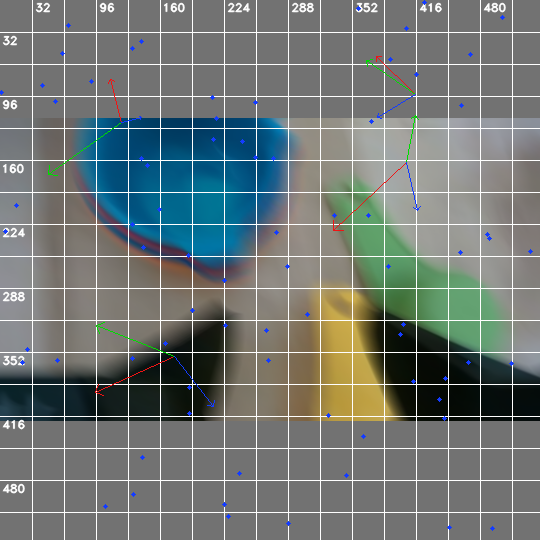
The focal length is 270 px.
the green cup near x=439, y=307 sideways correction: Right 76 mm.
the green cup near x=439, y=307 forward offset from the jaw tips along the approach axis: 29 mm.
